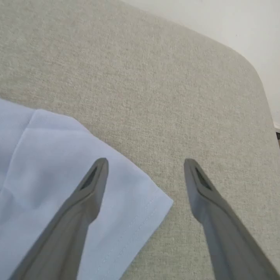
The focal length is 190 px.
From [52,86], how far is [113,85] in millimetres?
58

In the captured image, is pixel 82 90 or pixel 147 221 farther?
pixel 82 90

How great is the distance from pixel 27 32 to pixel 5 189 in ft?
0.508

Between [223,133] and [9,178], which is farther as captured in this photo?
[223,133]

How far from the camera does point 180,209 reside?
6.84 inches

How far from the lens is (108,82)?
19.9 cm

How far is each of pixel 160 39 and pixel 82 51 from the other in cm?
11.9

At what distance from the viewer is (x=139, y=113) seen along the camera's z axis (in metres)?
0.198

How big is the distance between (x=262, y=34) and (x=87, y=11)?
40.5 cm

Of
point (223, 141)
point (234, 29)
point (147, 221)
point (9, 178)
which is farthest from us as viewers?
point (234, 29)

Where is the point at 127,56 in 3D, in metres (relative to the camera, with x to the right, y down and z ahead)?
(-0.014, -0.099, 0.227)

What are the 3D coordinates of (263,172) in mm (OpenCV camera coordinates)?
(158, 42, 237)

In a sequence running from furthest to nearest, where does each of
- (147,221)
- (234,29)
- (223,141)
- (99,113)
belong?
(234,29)
(223,141)
(99,113)
(147,221)

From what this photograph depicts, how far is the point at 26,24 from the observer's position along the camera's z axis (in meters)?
0.196

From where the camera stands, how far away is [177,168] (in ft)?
0.619

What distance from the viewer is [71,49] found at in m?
0.201

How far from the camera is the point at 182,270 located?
0.513 ft

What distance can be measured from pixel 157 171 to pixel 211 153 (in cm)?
7.3

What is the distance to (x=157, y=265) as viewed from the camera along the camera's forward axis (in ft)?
0.495

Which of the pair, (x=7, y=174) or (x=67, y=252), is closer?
(x=67, y=252)

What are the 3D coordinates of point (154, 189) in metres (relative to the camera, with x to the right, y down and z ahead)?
(0.012, 0.043, 0.165)

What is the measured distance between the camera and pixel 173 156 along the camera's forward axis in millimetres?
192

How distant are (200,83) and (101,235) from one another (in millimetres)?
216
